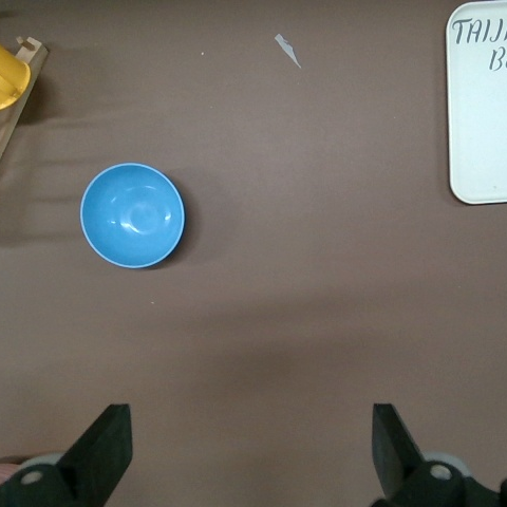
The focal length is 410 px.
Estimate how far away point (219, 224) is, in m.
0.575
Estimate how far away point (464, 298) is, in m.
0.582
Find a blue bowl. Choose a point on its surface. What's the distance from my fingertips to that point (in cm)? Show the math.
Where the fingertips would meet: pixel (253, 413), depth ~ 16.4 cm
Blue bowl: pixel (131, 205), depth ~ 55.8 cm
Forward = object depth - fingertip depth = 55.8 - 16.4 = 39.4 cm
Right of the fingertips ~ -19.1 cm
Down from the fingertips ~ -13.5 cm
Straight-line distance = sqrt(forward**2 + right**2 + down**2) = sqrt(39.4**2 + (-19.1)**2 + (-13.5)**2) = 45.8 cm
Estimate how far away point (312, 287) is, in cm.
58.2
